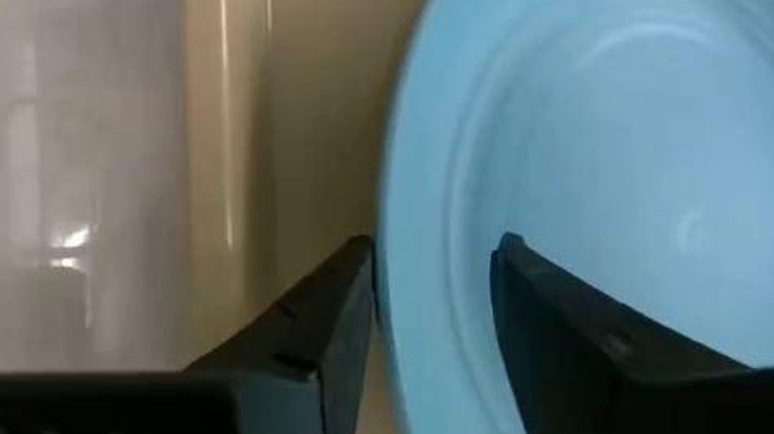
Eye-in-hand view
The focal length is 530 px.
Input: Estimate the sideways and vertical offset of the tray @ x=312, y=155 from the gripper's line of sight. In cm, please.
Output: 3.1 left, 1.4 up
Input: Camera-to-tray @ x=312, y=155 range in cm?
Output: 13.2
